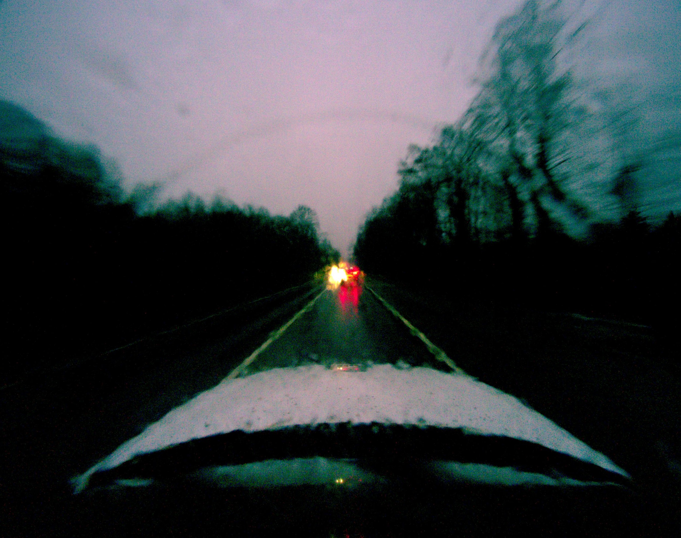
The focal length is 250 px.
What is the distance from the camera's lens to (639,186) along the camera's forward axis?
13813 mm

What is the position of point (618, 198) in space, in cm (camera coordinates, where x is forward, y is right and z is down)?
(1404, 1507, -377)

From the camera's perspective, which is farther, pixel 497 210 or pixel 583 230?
pixel 497 210

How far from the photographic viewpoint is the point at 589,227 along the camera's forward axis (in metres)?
12.8

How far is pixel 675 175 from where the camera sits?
12904 mm

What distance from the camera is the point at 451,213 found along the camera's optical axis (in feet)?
78.1

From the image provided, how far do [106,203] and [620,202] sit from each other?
3016 cm

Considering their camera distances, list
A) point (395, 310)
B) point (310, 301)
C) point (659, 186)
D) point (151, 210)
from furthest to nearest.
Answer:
point (151, 210)
point (659, 186)
point (310, 301)
point (395, 310)

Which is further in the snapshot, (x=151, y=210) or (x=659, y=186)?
(x=151, y=210)

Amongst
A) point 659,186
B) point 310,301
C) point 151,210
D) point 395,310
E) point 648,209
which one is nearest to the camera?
point 395,310

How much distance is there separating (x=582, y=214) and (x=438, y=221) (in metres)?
16.6

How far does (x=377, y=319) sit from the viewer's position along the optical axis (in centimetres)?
766

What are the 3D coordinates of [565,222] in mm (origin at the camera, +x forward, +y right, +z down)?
(12257, 10569, -2142)

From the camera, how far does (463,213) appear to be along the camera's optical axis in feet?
77.0

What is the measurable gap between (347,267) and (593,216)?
16.7 meters

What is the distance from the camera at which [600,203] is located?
12.9 meters

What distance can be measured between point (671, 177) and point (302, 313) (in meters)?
19.6

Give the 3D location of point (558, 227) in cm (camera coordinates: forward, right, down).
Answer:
(1271, 1064, -196)

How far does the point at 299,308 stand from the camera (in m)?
8.82

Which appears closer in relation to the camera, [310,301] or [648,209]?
[310,301]

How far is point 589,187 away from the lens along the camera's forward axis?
13438 millimetres

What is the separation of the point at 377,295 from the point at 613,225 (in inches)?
454

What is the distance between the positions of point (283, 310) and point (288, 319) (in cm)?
262
